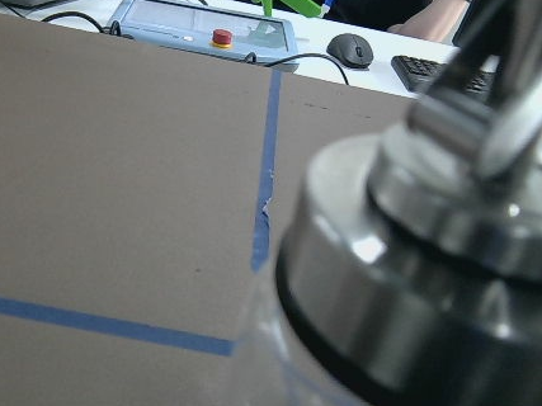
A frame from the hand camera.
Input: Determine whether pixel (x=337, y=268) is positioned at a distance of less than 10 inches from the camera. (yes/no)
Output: Yes
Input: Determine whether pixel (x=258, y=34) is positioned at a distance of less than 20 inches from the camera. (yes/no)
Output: No
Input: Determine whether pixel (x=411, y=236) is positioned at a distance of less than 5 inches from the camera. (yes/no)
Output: No
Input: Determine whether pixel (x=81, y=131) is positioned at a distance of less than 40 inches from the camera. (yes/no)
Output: Yes
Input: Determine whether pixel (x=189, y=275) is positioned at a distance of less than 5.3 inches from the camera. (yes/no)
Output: No
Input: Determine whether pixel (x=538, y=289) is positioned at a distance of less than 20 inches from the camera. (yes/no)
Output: Yes
